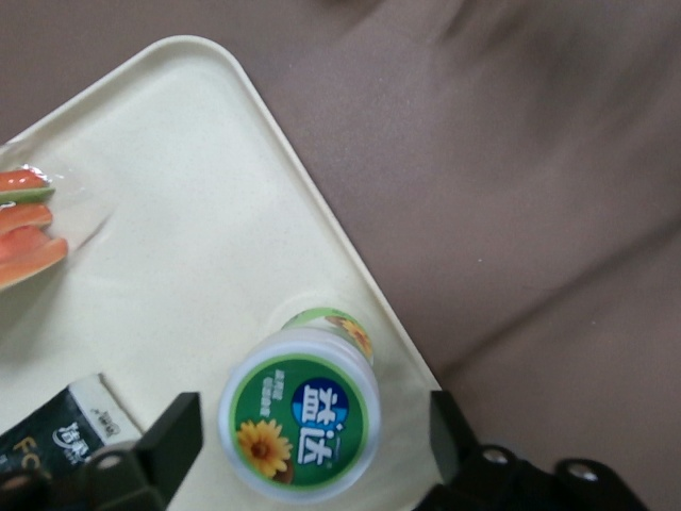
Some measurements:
Identify whether the tray located at (197, 224) is left or right of the gripper in the image. Reply in plain English.
From the hand's current position, the tray located at (197, 224) is to the left.
How far above or below the gripper's pointing line is the tray located at (197, 224) in the wrist camera image? Reply in plain English.
On the wrist cam picture, the tray located at (197, 224) is away from where the fingers aim, vertically, by 2.4 inches up.
How much does the wrist need to advance for the fingertips to be even with the tray located at (197, 224)? Reply in plain English.
Projected onto the approach axis, the distance from the fingertips to the tray located at (197, 224) comes to 2.7 inches.
How far must the arm move sideways so the gripper is aligned with the green label located at (299, 412)? Reply in plain English.
Seen from the wrist camera, the green label located at (299, 412) is offset from the fingertips by 0.2 inches to the left.
